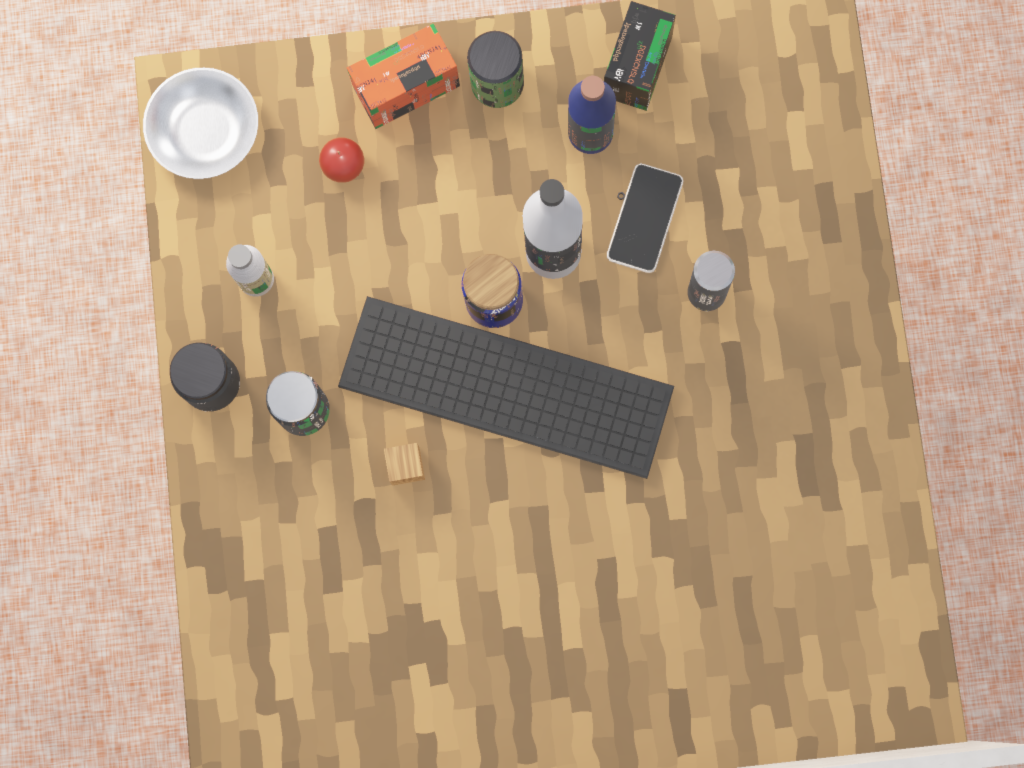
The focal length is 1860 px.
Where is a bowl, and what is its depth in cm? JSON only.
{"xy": [200, 123], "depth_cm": 258.2}
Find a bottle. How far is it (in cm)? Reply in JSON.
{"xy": [591, 115], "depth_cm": 241.9}
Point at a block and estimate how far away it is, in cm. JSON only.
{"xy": [404, 464], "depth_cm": 245.0}
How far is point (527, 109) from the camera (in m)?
2.577
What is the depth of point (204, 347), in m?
2.433
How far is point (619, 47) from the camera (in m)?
2.499
